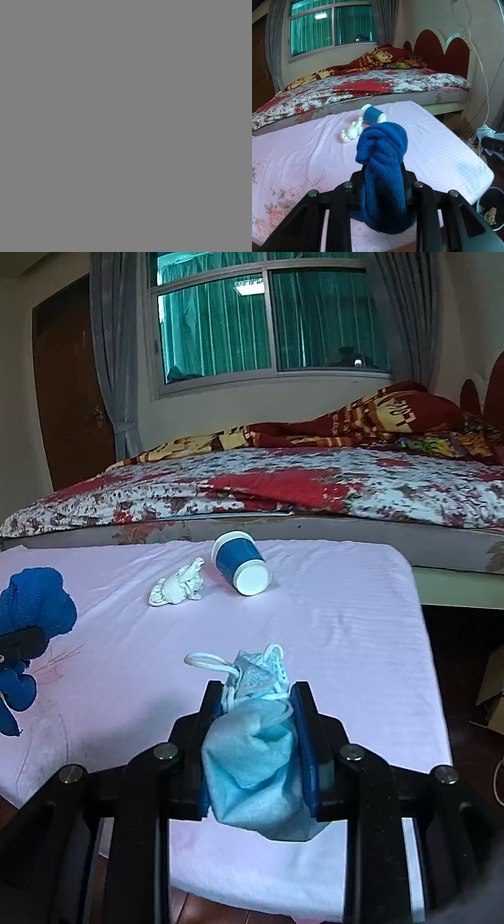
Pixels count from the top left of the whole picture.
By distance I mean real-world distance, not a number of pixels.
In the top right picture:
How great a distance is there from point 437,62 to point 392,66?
54.9cm

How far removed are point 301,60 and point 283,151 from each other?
1.867 metres

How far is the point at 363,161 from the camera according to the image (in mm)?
99

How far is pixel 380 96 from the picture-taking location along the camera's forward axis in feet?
2.048

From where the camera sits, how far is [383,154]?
0.091 m

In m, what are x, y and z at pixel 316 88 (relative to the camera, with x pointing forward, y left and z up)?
(0.715, 0.428, 0.262)

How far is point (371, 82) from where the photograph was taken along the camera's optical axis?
667 mm

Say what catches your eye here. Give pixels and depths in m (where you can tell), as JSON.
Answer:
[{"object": "pink-covered table", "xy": [289, 155], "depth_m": 0.323}, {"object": "knotted blue knit cloth", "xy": [382, 153], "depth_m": 0.091}, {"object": "mask", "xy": [491, 135]}, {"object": "dark round trash bin", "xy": [493, 209]}]

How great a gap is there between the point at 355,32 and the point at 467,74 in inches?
73.66

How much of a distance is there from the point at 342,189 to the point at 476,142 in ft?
3.940

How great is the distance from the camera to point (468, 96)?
839mm

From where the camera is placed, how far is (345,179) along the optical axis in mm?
257

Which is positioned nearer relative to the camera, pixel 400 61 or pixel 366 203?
pixel 366 203

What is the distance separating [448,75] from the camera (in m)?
0.770

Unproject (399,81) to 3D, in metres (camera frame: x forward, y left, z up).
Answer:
(0.683, -0.127, 0.277)

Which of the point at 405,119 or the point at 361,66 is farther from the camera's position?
the point at 361,66

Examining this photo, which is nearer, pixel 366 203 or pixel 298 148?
pixel 366 203

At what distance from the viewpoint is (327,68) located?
4.553 feet
